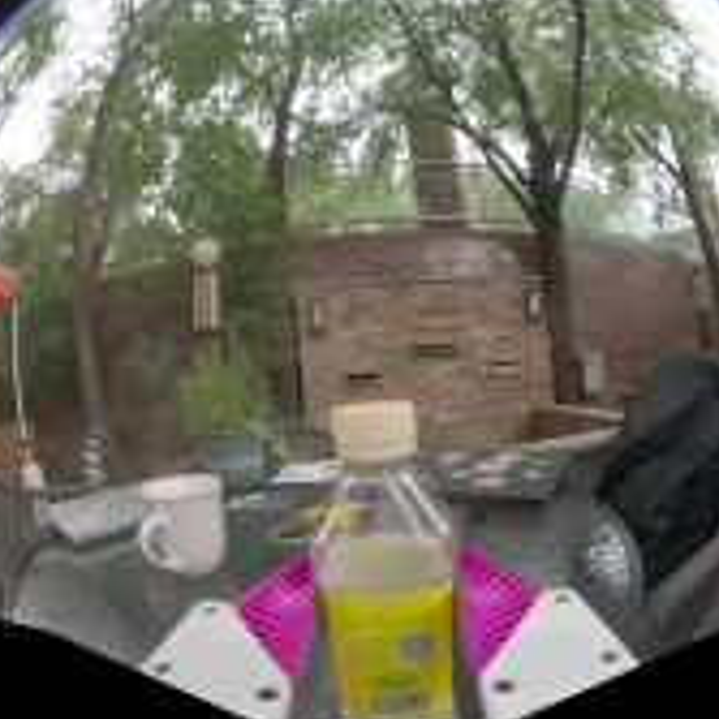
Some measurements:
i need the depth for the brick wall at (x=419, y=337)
365.4 centimetres
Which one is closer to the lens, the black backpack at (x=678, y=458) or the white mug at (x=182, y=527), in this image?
The white mug
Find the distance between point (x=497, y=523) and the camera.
37.9 centimetres
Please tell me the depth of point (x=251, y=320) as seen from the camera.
307.2 centimetres
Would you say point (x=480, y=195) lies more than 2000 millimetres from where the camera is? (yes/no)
Yes
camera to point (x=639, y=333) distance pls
381.5 centimetres
